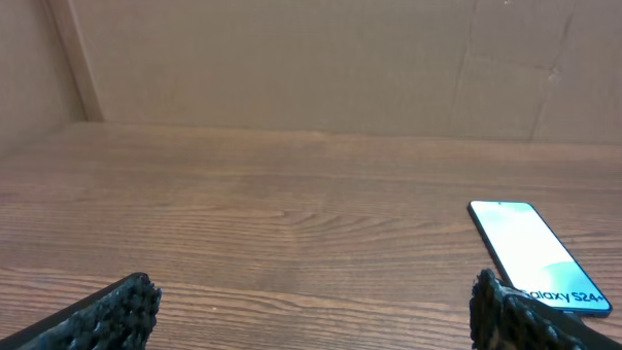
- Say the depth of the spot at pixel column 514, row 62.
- 53.2 cm, roughly.
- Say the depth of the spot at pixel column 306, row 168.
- 50.9 cm, roughly.
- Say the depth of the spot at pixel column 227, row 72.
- 60.7 cm, roughly.
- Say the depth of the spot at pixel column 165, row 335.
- 27.2 cm, roughly.
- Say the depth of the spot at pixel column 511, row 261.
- 32.3 cm, roughly.
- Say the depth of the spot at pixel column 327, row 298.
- 30.0 cm, roughly.
